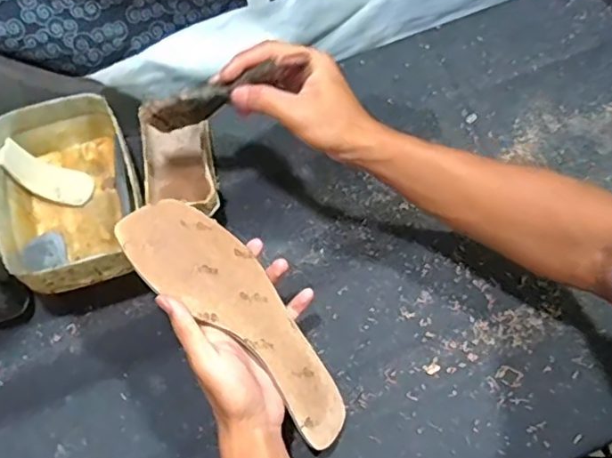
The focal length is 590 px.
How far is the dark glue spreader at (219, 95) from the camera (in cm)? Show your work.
Edges: (146, 123), (304, 65)
True size ≈ 14.0 cm
Size in pixels = √((304 - 146)² + (123 - 65)²) = 168 px
Depth = focal length × true size / size in pixels = 590 × 14.0 / 168 = 49.2 cm
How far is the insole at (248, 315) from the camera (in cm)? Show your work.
Edges: (129, 214), (343, 426)
True size ≈ 24.5 cm
Size in pixels = √((343 - 129)² + (426 - 214)²) = 301 px
Depth = focal length × true size / size in pixels = 590 × 24.5 / 301 = 48.0 cm
